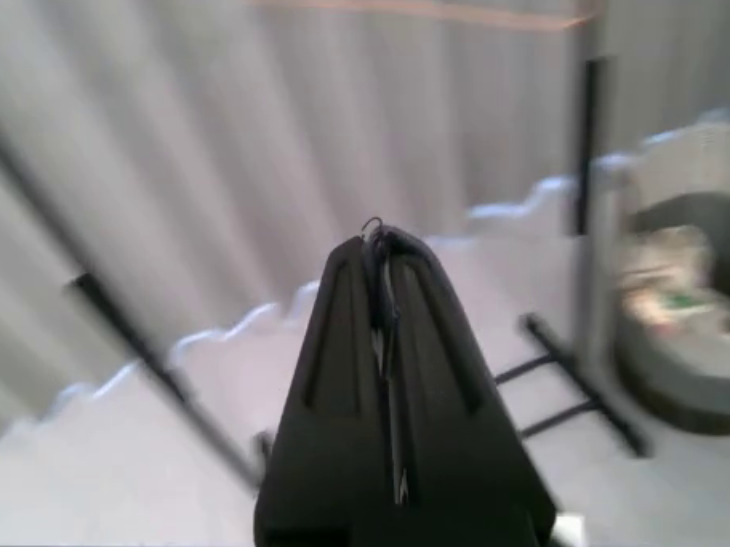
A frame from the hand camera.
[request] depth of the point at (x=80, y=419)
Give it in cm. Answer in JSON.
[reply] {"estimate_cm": 141.1}
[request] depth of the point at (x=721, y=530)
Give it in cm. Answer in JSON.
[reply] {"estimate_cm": 94.8}
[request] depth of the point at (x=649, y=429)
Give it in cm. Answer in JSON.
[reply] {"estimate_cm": 108.9}
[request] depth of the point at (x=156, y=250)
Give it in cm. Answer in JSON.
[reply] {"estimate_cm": 131.5}
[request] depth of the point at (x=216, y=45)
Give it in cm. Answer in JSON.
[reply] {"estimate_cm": 107.5}
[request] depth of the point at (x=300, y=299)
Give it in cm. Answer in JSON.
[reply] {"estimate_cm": 155.7}
